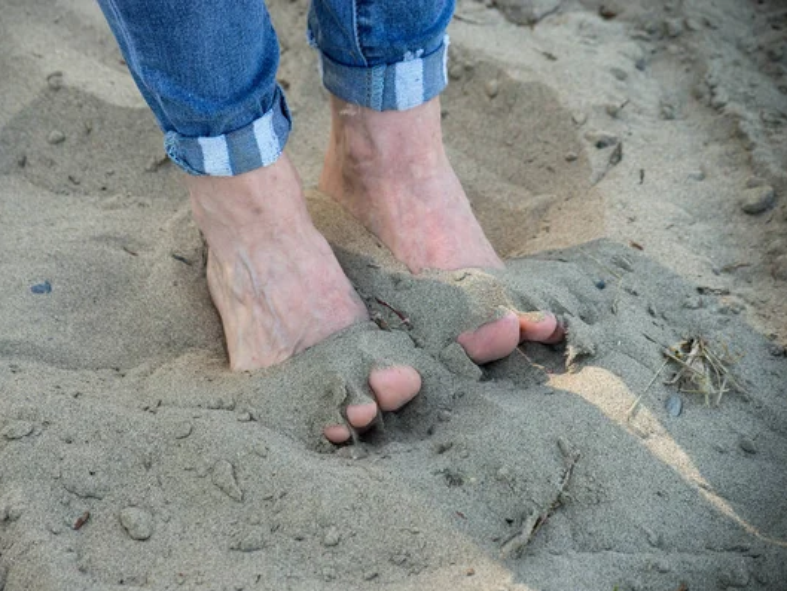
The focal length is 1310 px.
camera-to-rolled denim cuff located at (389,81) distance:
997 mm
